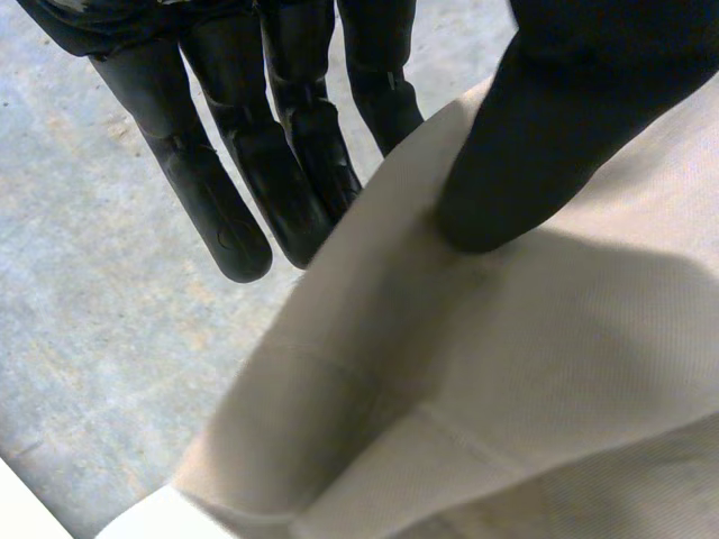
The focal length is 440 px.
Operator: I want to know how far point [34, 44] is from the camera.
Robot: approx. 478 millimetres
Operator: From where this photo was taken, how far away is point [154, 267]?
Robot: approx. 541 millimetres
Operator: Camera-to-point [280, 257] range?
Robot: approx. 581 millimetres
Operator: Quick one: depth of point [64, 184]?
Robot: approx. 504 millimetres
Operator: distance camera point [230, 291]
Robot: approx. 569 millimetres
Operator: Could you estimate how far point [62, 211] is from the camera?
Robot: approx. 507 millimetres
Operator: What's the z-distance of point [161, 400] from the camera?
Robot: approx. 563 millimetres
